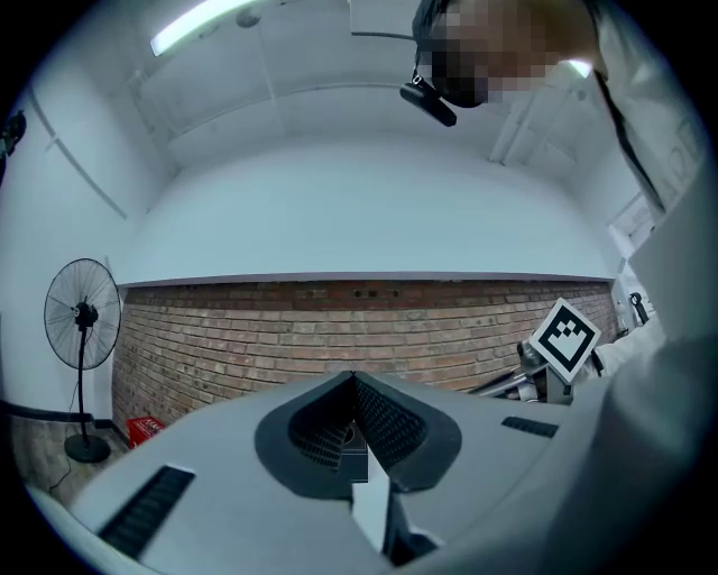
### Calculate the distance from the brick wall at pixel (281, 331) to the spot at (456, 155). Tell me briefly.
They're about 211.5 centimeters apart.

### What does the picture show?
A wide fisheye view from a gripper of a room with a brick and white wall, a standing fan, a square marker and a person leaning in.

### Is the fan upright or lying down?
Upright

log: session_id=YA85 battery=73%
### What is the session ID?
YA85

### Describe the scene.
A fisheye view shows a room with white walls and a stretch of brick along the lower part of the far wall. A black pedestal fan stands on the left near something red on the floor, and a black-and-white square marker is on the right. A person with a blurred face leans in at the top right, and dark gripper parts are in the foreground over a pale surface.

